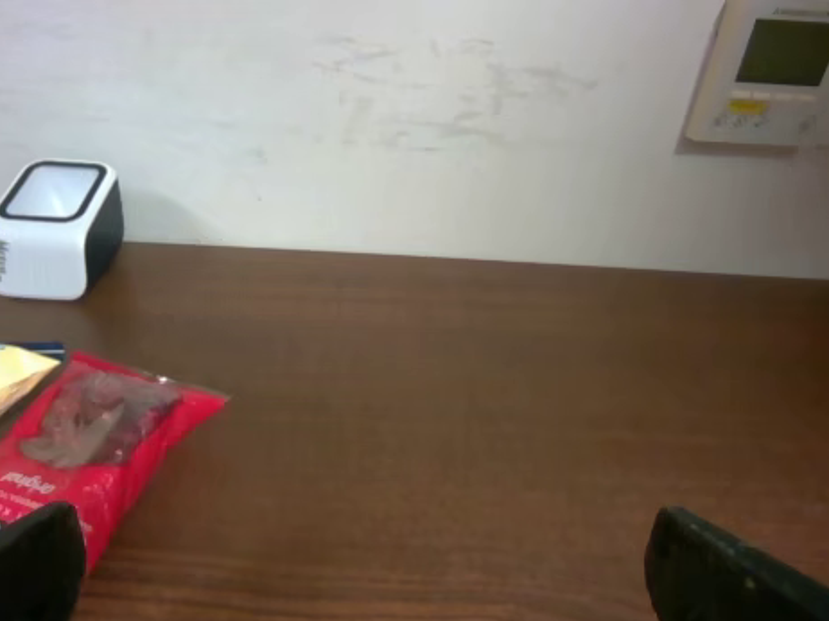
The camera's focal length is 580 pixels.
jaw tip to the glossy red plastic packet located at (83, 449) distance - 25.4 centimetres
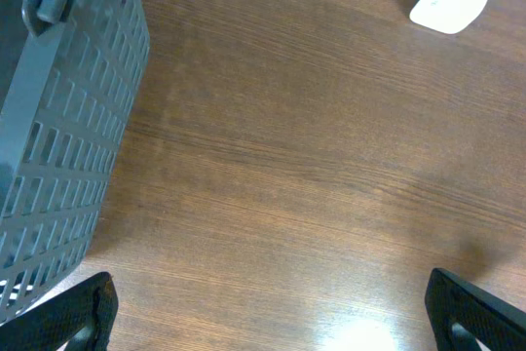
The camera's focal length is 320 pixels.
jaw tip to the grey slatted basket located at (56, 133) distance - 22.6 centimetres
